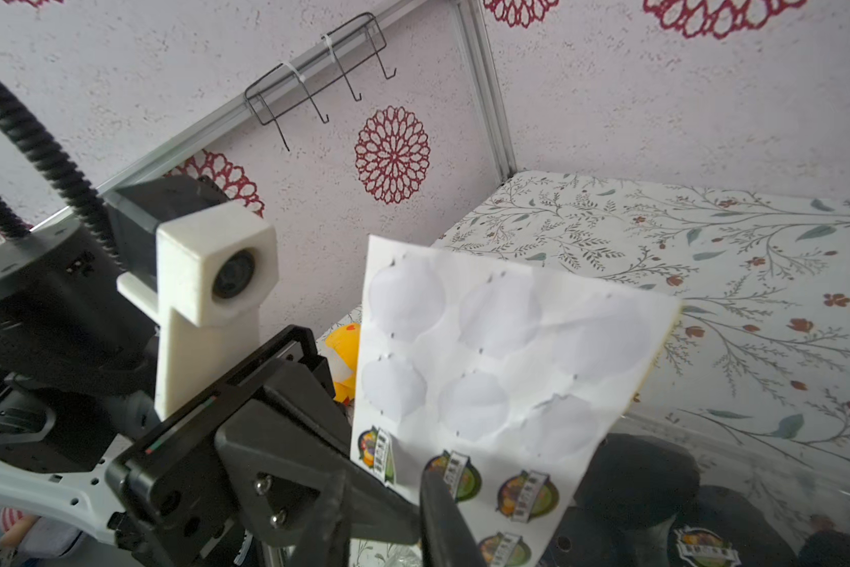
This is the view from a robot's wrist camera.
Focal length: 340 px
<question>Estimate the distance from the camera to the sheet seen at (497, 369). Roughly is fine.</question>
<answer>10cm</answer>
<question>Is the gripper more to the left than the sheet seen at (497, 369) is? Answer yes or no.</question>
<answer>yes</answer>
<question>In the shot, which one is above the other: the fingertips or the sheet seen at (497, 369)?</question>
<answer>the sheet seen at (497, 369)</answer>
